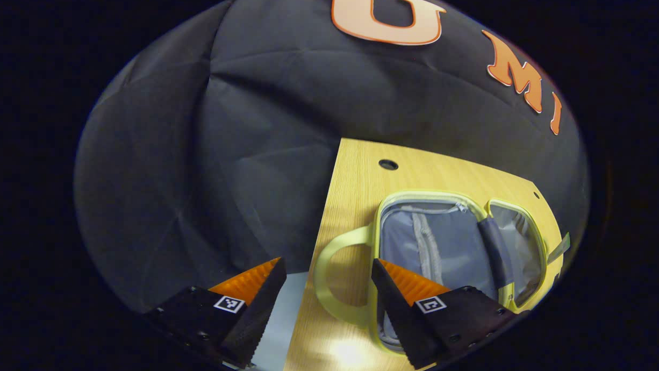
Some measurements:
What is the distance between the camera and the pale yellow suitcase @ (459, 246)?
Approx. 20.9 centimetres.
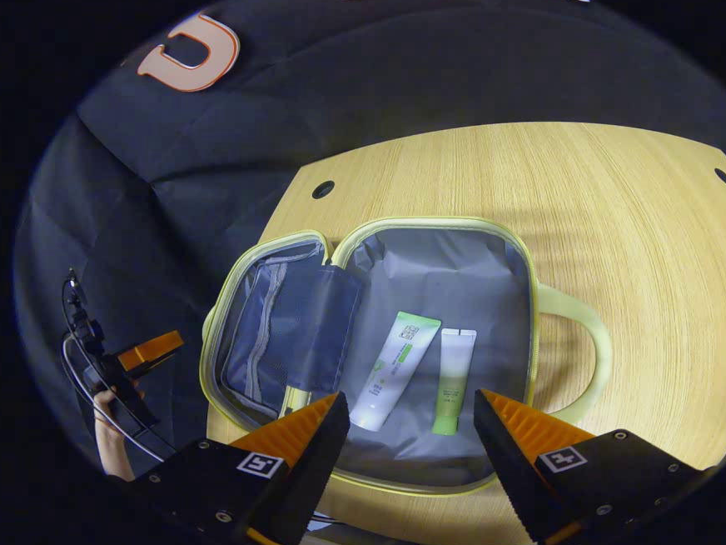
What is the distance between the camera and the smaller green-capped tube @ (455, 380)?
Approx. 22.9 centimetres.
